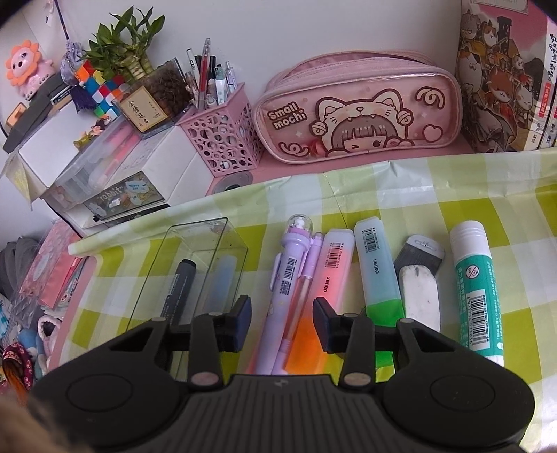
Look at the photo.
Operator: If I'm looking through this camera, how far away is the spot at pixel x=280, y=23?
(A) 124.7 centimetres (B) 39.8 centimetres (C) 70.5 centimetres (D) 22.5 centimetres
Robot: (D)
Operator: If I'm looking through this camera, how far away is the spot at pixel x=174, y=232?
(A) 18.2 centimetres (B) 28.6 centimetres (C) 44.9 centimetres (D) 11.6 centimetres
Robot: (B)
Operator: If I'm looking through this camera, how far away is the spot at pixel x=218, y=238?
(A) 46.0 centimetres (B) 24.0 centimetres
Robot: (B)
Operator: If I'm looking through this camera, how far away is the spot at pixel x=110, y=223?
(A) 64.4 centimetres (B) 31.7 centimetres
Robot: (B)
Operator: If I'm looking through this camera, how far away is the spot at pixel x=303, y=164?
(A) 139.4 centimetres (B) 63.8 centimetres (C) 29.2 centimetres
Robot: (C)
Operator: If I'm looking through this camera, how far away is the spot at pixel x=246, y=88?
(A) 17.0 centimetres (B) 30.0 centimetres
Robot: (B)
Operator: What's the camera's distance to the spot at pixel x=205, y=360?
(A) 13.6 centimetres (B) 28.6 centimetres (C) 6.4 centimetres (D) 60.3 centimetres
Robot: (C)
